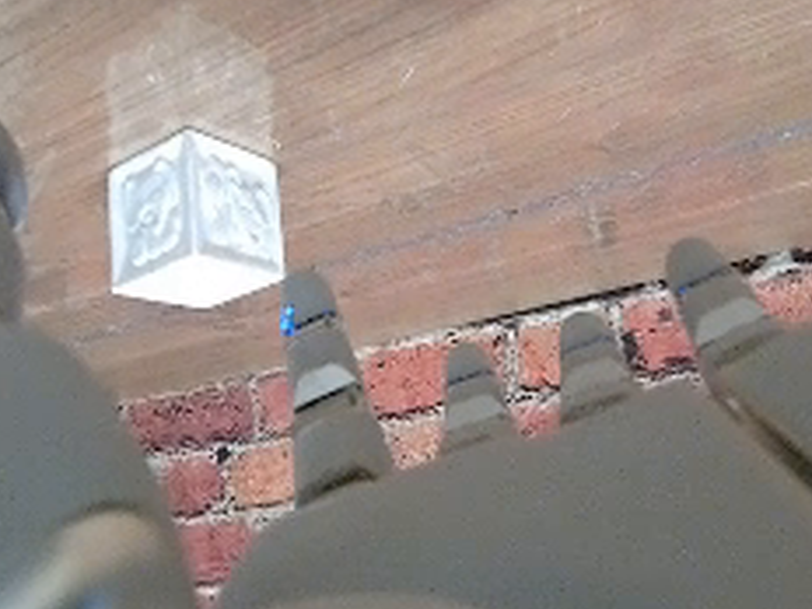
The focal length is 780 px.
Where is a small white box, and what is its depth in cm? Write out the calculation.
Location: (194, 194)
Opposite edges: (110, 218), (278, 218)
Size in the image = 278 − 110 = 168 px
Actual size ≈ 7.2 cm
Depth = focal length × actual size / size in the image = 780 × 7.2 / 168 = 33.4 cm
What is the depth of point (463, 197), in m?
0.433
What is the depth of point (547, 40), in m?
0.289
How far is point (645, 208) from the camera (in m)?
0.492
